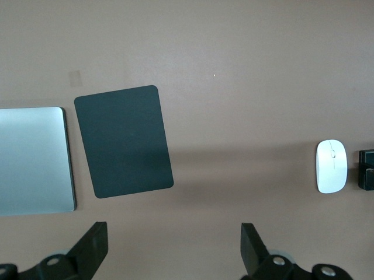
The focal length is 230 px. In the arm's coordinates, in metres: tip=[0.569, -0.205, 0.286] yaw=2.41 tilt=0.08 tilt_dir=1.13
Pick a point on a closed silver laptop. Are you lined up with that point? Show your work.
Closed silver laptop: pixel (33, 160)
Where the gripper would land: (180, 148)
Gap right in the picture ≈ -0.287 m
Gap up in the picture ≈ -0.014 m
Picture right, in the arm's axes = (cos(yaw), sin(yaw)) = (cos(2.41), sin(2.41)) = (-0.744, 0.668)
Picture up, in the arm's axes = (-sin(yaw), cos(yaw)) = (-0.668, -0.744)
Move = gap right × picture right + gap up × picture up = -0.287 × (-0.744, 0.668) + (-0.014) × (-0.668, -0.744) = (0.223, -0.181) m
Goal = tip + move = (0.569, -0.205) + (0.223, -0.181) = (0.792, -0.386) m
Length of the move = √(0.223² + (-0.181)²) = 0.287 m
Lined up (within 0.02 m)? 0.287 ≥ 0.02, so no
